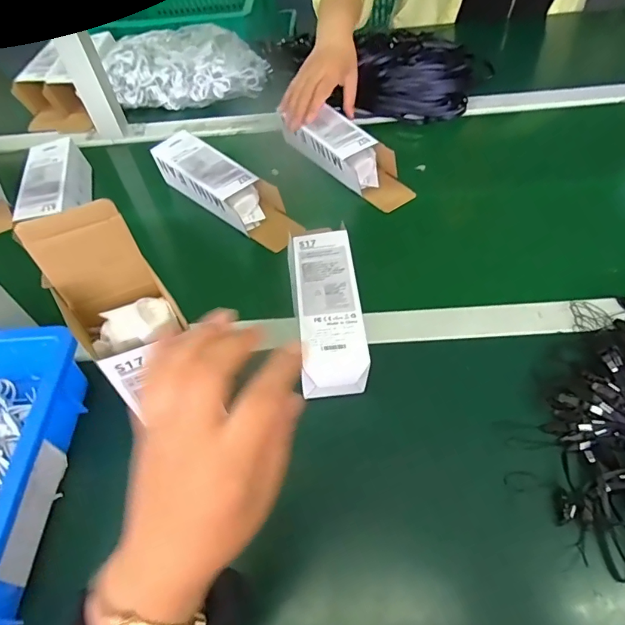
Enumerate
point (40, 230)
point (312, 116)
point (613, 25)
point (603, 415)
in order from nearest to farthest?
point (40, 230)
point (603, 415)
point (312, 116)
point (613, 25)

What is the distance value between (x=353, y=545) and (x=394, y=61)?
78.7cm

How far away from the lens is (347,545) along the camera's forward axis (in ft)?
1.70

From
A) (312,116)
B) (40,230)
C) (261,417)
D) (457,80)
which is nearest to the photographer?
(261,417)

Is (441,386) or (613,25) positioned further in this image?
(613,25)

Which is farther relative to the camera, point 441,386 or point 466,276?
point 466,276

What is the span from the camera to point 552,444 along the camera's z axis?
40.8 centimetres

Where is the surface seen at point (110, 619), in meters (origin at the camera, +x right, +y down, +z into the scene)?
(-0.101, 0.154, 0.225)

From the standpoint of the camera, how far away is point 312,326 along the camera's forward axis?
1.420 ft

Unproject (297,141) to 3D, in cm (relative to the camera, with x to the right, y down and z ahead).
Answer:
(-2.4, -26.6, 70.3)

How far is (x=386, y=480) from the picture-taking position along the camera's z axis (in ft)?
1.79

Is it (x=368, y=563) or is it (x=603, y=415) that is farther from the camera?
(x=368, y=563)

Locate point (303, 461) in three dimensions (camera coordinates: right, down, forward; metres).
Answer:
(-0.010, 0.176, 0.531)

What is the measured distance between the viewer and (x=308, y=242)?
1.657ft

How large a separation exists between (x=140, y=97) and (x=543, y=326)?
0.76 m

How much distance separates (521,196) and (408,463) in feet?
1.75

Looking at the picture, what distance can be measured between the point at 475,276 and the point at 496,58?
624 mm

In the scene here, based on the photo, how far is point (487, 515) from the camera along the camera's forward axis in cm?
52.2

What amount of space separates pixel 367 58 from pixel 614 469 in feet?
2.53

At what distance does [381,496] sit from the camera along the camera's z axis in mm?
540

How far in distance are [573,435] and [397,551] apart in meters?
0.24

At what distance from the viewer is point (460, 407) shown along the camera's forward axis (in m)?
0.54

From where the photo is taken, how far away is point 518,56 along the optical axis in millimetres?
1007
